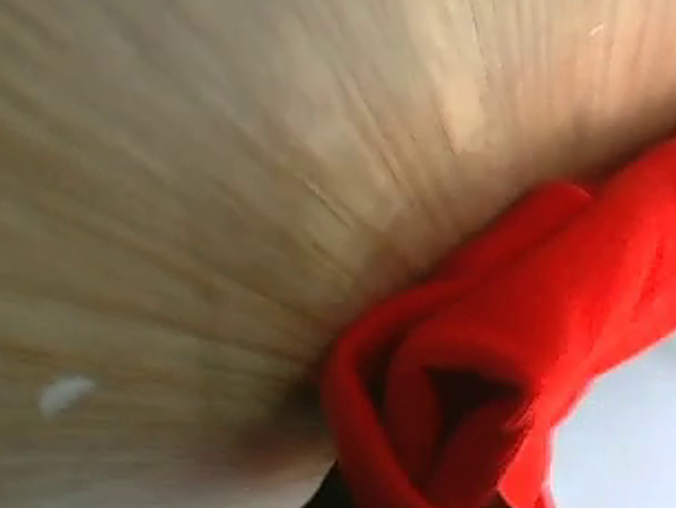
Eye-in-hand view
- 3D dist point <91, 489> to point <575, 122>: 8.2 centimetres.
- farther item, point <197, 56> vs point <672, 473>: Point <672, 473>.
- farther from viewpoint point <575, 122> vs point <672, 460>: Point <672, 460>.
